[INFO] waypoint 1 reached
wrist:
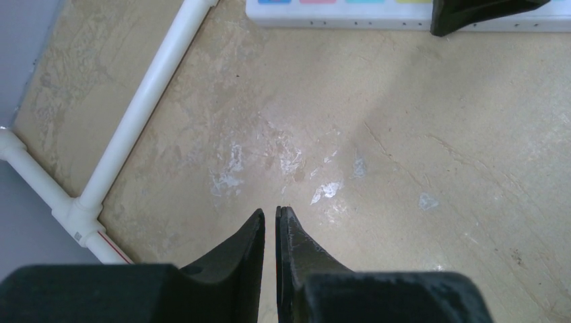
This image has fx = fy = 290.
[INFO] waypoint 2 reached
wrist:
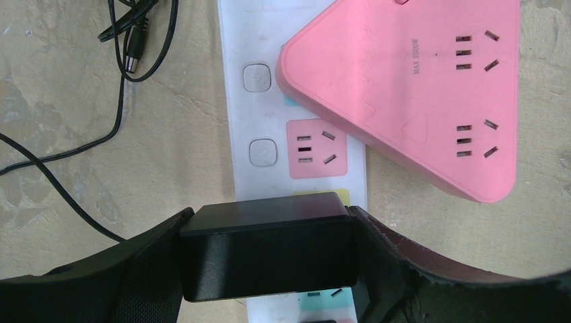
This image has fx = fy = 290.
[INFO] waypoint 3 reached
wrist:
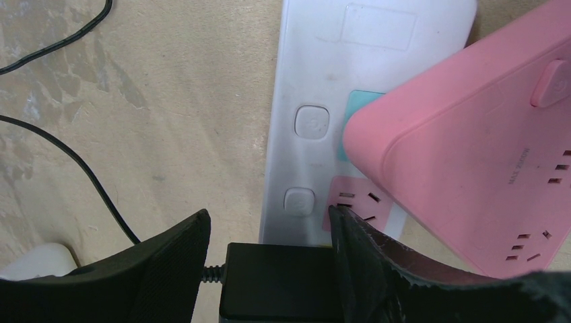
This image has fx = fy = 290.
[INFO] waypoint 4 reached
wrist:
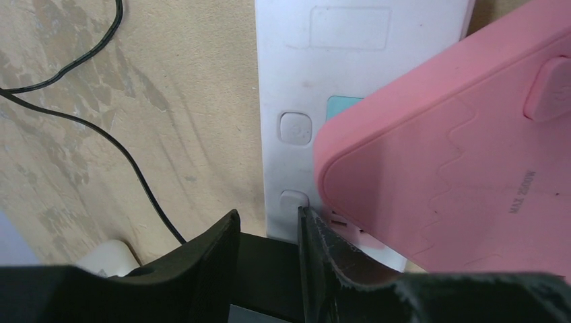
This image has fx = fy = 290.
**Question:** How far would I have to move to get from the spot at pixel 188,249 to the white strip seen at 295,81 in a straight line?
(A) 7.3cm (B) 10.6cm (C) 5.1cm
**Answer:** A

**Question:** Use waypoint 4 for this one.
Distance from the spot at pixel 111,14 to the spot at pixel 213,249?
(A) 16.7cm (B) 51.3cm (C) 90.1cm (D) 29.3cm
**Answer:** A

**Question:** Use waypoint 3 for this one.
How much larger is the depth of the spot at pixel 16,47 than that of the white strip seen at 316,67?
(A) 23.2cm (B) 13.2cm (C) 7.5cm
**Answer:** C

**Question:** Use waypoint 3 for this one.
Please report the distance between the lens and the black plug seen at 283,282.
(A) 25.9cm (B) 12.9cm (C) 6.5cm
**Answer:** B

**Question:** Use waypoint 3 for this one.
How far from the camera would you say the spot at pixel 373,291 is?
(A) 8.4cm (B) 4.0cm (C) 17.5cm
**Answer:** A

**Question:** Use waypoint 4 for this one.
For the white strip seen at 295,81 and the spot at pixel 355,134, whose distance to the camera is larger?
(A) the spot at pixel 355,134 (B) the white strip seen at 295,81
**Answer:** B

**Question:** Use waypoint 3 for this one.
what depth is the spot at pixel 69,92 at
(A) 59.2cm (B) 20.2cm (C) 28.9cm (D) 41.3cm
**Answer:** B

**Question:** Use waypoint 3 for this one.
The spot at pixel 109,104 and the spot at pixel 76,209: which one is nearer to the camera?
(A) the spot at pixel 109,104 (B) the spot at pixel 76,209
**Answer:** A

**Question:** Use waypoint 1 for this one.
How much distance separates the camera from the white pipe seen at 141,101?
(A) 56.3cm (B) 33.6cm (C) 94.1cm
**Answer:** B

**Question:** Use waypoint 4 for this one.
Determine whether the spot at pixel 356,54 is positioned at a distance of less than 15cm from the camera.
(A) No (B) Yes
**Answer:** B

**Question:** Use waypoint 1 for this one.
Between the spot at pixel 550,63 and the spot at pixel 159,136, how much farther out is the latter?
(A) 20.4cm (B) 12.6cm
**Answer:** B

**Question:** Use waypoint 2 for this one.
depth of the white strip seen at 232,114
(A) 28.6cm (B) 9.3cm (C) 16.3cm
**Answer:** C

